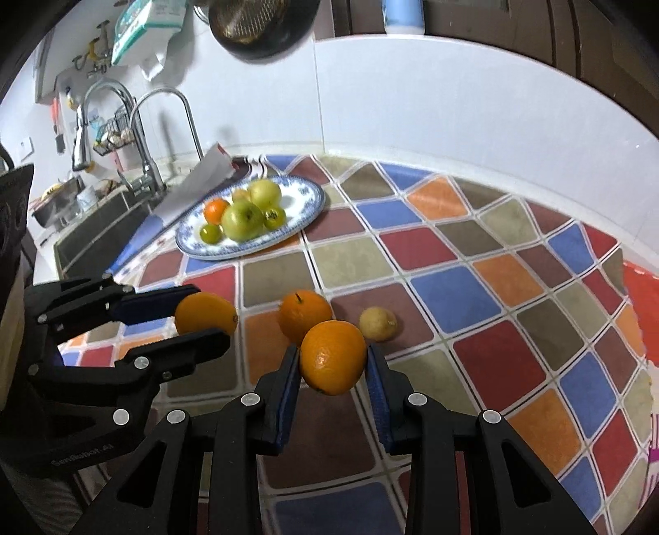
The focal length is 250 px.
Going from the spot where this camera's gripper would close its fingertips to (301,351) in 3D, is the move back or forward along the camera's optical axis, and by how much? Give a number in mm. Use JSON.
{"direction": "back", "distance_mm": 18}

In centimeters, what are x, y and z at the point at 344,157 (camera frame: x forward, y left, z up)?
(37.0, -1.9, 20.0)

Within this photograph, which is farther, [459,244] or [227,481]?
[459,244]

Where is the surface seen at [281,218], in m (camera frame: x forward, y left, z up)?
(0.296, 0.062, 0.078)

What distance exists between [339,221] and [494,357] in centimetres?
23.3

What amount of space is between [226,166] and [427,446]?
54.6 cm

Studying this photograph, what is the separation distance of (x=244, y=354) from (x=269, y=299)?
0.06 meters

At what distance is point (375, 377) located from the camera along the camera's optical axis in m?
0.09

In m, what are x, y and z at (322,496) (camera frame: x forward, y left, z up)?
(0.112, 0.006, -0.128)

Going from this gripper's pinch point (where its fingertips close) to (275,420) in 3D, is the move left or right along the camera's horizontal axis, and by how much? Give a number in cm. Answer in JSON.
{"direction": "left", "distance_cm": 1.9}

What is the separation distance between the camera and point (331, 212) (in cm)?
32.9

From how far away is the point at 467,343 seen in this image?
17.9 centimetres

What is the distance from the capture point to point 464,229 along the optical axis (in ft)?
0.94

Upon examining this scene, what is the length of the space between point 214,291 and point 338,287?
127 millimetres

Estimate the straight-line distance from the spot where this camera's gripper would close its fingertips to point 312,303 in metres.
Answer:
0.06

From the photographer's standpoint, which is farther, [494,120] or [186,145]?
[186,145]

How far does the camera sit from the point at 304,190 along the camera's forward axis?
363 mm

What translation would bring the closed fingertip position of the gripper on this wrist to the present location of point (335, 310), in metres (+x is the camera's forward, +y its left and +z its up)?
(0.085, -0.001, 0.013)

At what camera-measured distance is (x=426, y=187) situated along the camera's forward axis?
1.064 ft

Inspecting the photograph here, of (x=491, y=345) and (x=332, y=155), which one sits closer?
(x=491, y=345)

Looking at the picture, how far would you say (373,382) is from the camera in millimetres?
91

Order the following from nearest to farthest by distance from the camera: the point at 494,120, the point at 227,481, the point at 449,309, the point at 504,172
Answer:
the point at 227,481 → the point at 449,309 → the point at 494,120 → the point at 504,172

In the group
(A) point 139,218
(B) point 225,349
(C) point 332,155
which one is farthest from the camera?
(A) point 139,218

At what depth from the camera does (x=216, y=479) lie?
0.140 feet

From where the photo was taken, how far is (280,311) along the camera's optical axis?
0.599ft

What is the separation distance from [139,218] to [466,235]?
67.8 cm

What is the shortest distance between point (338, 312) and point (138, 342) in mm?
207
